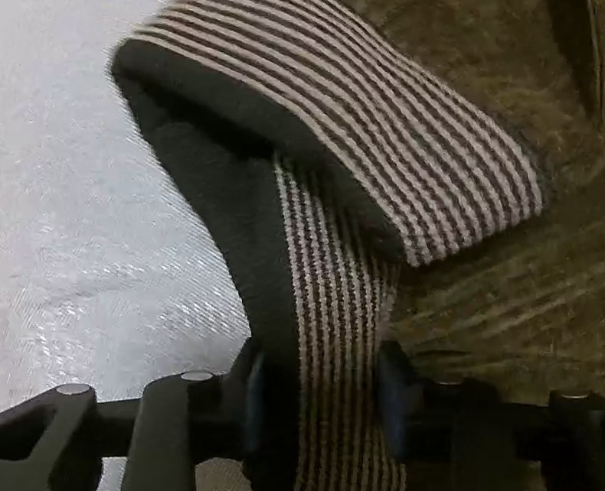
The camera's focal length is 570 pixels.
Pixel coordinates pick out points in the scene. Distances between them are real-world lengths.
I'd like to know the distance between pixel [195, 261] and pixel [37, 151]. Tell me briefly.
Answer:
The distance of pixel [195, 261] from pixel [37, 151] is about 7.5 centimetres.
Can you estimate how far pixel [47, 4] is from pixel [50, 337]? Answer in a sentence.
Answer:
Measured point to point, pixel [50, 337] and pixel [47, 4] are 13.3 centimetres apart.
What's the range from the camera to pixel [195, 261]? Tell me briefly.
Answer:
Pixel [195, 261] has a depth from the camera of 18.5 centimetres.
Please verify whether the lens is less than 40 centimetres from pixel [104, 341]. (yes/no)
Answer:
Yes
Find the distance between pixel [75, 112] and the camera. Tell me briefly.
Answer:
In camera coordinates, pixel [75, 112] has a depth of 19.4 centimetres.
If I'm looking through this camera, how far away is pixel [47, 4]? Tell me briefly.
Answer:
The depth of pixel [47, 4] is 20.3 centimetres.
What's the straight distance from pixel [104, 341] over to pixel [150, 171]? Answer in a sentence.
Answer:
In the real scene, pixel [104, 341] and pixel [150, 171] are separated by 6.0 centimetres, point to point.
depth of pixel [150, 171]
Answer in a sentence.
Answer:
From the viewpoint of this photo, pixel [150, 171] is 19.0 centimetres away.
